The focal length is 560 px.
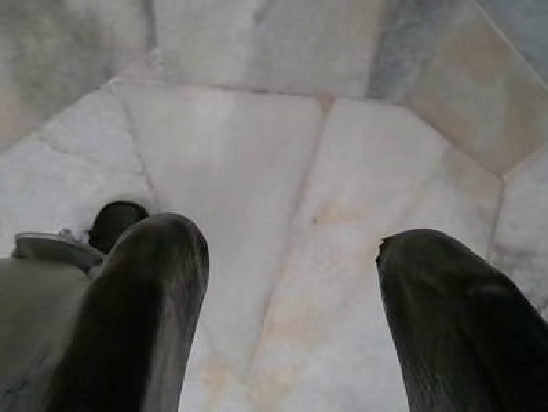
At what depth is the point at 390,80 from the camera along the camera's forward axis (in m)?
0.66

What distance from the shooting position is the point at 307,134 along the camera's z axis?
2.130 feet

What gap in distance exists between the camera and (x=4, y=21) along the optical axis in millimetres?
597

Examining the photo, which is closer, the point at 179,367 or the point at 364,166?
the point at 179,367

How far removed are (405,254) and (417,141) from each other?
60.0 cm

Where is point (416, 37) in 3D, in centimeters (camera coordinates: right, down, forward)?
(16.6, -19.7, 65.8)

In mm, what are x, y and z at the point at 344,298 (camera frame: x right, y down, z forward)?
(84, 110, 670)

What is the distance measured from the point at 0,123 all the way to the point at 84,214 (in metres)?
0.13

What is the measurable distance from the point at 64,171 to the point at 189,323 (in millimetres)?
575

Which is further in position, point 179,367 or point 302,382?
point 302,382

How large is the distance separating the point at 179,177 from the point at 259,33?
18.6 centimetres

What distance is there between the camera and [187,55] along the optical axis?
0.62 m

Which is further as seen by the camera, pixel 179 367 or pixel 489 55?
pixel 489 55

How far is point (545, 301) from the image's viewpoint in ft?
2.31

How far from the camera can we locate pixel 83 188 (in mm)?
620

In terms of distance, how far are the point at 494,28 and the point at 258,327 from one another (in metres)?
0.45

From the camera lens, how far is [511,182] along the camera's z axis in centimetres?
68.8

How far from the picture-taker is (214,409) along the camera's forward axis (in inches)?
25.94

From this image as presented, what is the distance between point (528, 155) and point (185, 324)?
68.9 centimetres

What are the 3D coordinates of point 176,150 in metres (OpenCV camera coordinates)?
(-0.111, -0.062, 0.631)

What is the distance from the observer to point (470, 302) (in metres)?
0.07
